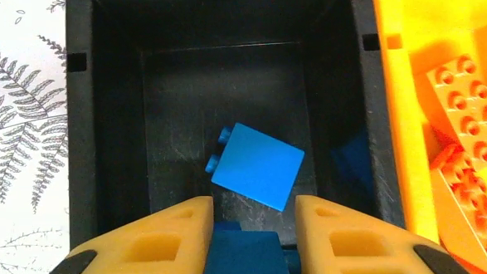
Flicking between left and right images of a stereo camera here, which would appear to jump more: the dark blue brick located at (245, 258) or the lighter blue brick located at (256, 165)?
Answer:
the dark blue brick
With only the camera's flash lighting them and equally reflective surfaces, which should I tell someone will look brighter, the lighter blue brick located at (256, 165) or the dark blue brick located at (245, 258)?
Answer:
the dark blue brick
